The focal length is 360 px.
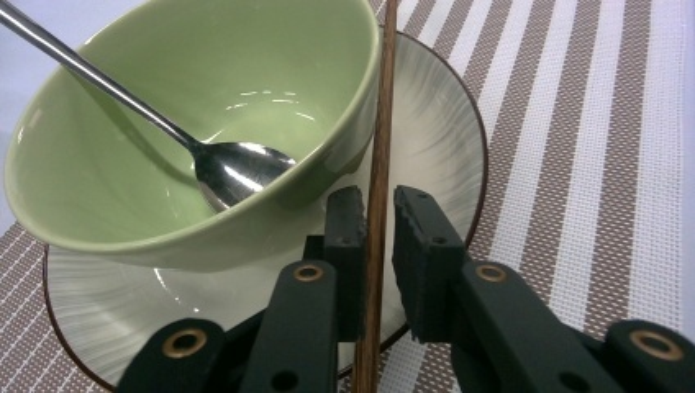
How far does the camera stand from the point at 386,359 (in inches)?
4.93

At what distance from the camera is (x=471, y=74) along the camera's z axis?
188mm

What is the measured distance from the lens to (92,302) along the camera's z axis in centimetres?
13.4

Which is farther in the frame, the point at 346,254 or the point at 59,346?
the point at 59,346

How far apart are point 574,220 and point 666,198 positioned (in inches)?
1.37

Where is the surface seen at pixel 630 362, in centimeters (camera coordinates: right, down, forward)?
(4.2, 2.4, 5.2)

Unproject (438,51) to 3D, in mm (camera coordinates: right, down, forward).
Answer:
(53, -83, 202)

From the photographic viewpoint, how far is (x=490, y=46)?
0.644ft

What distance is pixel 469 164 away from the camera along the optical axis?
127mm

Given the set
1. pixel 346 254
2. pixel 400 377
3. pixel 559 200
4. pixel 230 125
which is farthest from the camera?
pixel 230 125

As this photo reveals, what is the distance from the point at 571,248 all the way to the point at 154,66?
0.185 meters

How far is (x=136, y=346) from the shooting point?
120 mm

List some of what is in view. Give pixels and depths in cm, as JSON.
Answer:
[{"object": "metal spoon", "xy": [238, 169], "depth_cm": 12.9}, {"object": "pale green bowl", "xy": [166, 221], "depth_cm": 14.7}, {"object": "white saucer", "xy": [443, 138], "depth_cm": 14.8}, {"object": "wooden chopstick", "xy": [386, 99], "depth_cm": 12.5}]

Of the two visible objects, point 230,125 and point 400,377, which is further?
point 230,125

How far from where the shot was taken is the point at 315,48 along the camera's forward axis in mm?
147

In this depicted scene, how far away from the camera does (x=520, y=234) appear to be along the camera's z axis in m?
0.139

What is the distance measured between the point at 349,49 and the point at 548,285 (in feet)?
0.367

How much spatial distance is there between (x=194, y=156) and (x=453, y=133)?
10.3 centimetres
